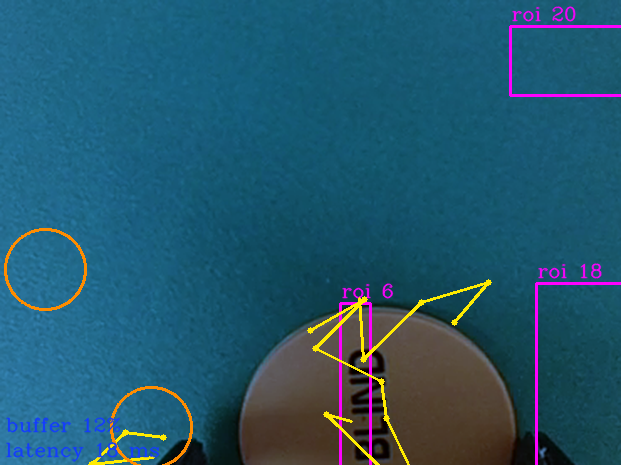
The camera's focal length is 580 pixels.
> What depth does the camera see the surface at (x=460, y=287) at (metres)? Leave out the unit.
0.095
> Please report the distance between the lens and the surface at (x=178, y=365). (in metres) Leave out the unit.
0.102
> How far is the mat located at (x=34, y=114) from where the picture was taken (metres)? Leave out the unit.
0.102
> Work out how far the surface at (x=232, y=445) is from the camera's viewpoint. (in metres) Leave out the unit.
0.103
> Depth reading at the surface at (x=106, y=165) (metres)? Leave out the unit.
0.101
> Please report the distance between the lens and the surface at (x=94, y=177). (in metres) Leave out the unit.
0.101
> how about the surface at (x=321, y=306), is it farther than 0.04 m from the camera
Yes.
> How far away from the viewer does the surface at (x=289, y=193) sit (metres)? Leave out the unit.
0.097
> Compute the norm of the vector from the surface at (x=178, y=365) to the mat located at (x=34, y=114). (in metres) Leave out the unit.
0.055
